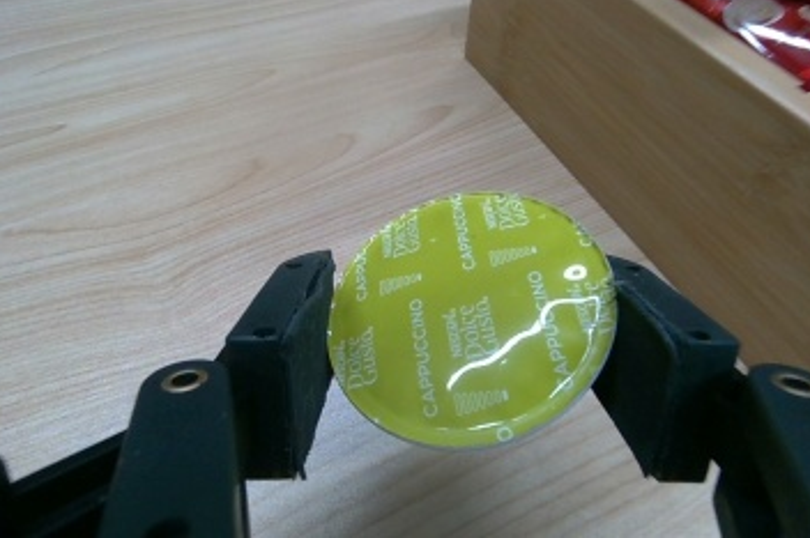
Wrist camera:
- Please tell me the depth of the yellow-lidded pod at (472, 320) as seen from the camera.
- 7.6 centimeters
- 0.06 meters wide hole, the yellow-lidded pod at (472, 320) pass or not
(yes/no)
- Yes
